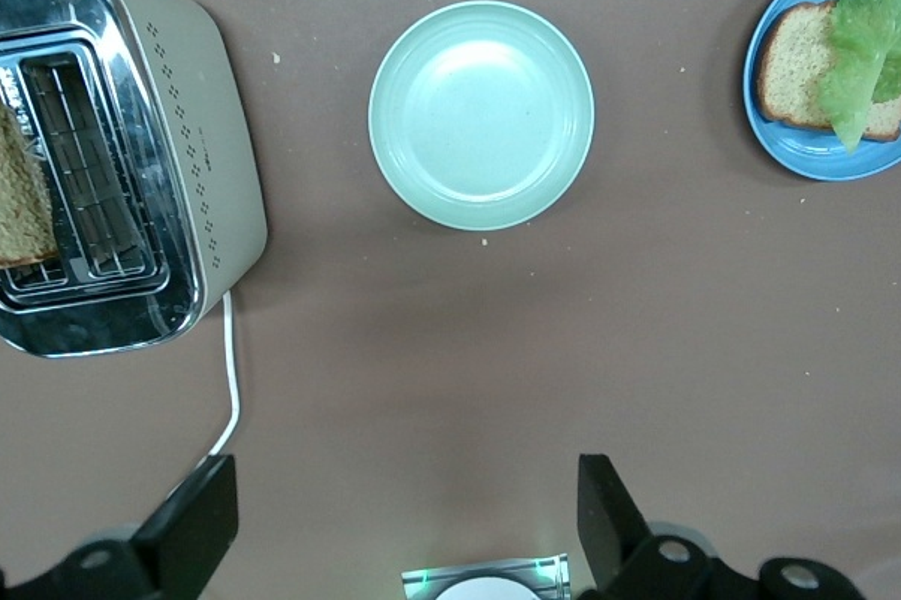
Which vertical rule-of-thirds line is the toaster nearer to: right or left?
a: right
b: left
b
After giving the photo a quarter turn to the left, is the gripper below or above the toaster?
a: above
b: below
a
